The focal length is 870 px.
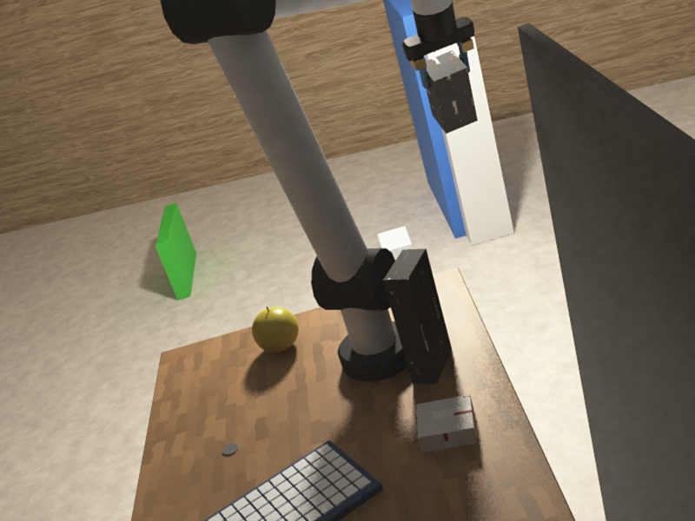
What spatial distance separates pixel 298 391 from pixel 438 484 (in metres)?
0.333

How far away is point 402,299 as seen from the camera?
1.218 metres

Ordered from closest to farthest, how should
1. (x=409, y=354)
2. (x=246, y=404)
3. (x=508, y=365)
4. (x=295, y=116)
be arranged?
(x=295, y=116)
(x=409, y=354)
(x=246, y=404)
(x=508, y=365)

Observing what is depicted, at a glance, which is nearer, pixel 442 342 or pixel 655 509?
pixel 442 342

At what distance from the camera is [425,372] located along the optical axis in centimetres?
127.5

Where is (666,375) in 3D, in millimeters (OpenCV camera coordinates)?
(411, 148, 1125)

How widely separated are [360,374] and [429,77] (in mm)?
605

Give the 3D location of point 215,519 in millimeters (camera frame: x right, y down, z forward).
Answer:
(-170, 334, 1126)

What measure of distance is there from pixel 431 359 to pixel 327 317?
313 mm

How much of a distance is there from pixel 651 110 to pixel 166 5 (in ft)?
1.834

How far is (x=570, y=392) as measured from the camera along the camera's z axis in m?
2.654

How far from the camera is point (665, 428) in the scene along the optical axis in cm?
120.1

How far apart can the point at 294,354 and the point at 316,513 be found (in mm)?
403

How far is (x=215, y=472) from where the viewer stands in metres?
1.238

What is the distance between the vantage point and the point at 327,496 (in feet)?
3.638

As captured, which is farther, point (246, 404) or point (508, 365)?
point (508, 365)

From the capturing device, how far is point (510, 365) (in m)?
2.850

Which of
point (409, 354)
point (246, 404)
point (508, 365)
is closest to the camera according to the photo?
point (409, 354)

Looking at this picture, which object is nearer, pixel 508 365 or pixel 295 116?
pixel 295 116

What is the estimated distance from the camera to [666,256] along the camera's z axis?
39.04 inches

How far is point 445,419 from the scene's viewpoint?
3.811 ft

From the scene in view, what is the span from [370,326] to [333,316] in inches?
9.08

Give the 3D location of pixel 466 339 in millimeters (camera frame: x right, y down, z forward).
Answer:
(186, 124, 1358)
